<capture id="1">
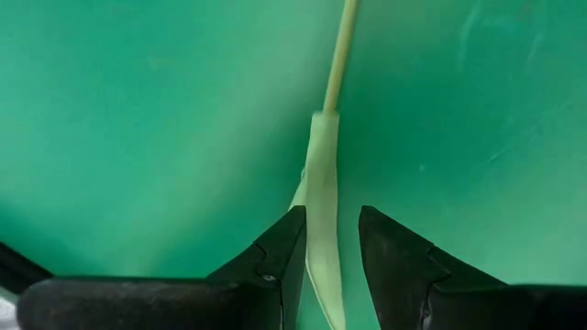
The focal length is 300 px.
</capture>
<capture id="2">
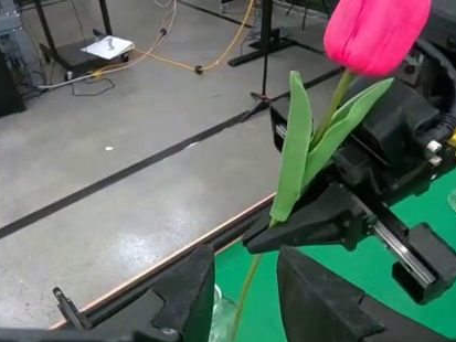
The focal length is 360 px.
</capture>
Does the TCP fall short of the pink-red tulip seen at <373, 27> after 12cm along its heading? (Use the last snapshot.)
Nope
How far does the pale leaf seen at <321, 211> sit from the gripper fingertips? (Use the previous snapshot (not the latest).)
2.0cm
